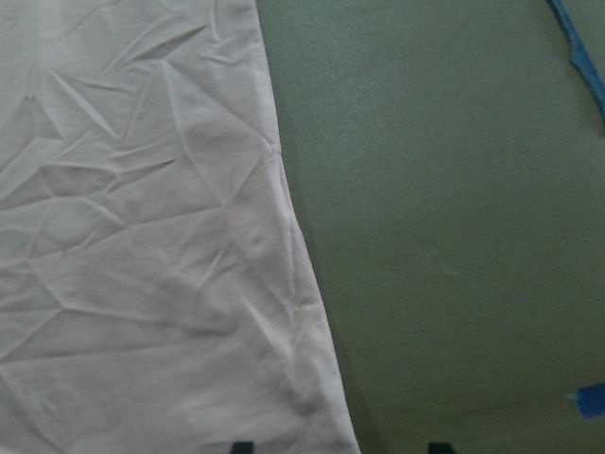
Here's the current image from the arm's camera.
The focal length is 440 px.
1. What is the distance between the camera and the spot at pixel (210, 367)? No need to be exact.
0.17 m
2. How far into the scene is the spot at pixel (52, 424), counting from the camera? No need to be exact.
0.16 m
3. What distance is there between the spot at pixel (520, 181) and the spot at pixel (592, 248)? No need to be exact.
0.04 m
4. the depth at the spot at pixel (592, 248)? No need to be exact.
0.18 m
